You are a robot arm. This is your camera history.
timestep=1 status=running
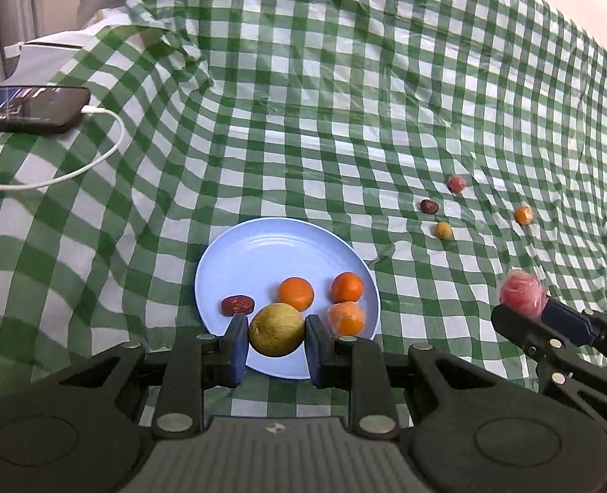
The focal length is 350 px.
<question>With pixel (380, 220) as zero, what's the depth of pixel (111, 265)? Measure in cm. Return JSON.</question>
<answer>{"answer_cm": -21.4}</answer>
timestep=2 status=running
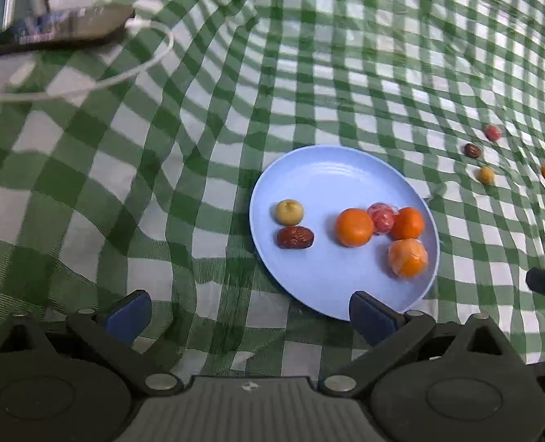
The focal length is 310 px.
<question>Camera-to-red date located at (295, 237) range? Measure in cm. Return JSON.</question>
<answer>{"answer_cm": 27.3}</answer>
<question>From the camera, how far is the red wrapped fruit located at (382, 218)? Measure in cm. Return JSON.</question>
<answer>{"answer_cm": 28.8}</answer>
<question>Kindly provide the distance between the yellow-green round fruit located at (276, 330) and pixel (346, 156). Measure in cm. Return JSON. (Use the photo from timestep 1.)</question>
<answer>{"answer_cm": 49.0}</answer>
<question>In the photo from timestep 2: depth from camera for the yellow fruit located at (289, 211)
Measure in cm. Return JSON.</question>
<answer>{"answer_cm": 28.4}</answer>
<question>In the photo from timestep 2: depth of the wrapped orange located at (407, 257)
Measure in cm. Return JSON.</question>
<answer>{"answer_cm": 26.2}</answer>
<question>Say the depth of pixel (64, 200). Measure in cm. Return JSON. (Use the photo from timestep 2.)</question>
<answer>{"answer_cm": 14.0}</answer>
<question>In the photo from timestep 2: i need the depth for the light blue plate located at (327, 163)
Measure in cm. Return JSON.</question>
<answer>{"answer_cm": 33.7}</answer>
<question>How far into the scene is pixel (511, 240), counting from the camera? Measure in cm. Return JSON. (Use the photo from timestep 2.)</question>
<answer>{"answer_cm": 32.7}</answer>
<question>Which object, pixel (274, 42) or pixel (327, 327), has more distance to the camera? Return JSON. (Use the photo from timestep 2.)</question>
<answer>{"answer": "pixel (274, 42)"}</answer>
